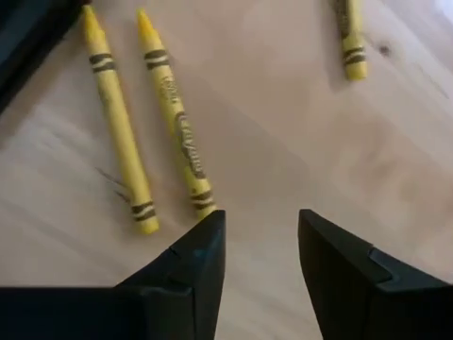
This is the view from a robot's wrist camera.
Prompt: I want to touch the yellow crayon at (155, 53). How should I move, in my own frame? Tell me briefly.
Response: Head 4.3cm left, 5.9cm up and 3.7cm forward.

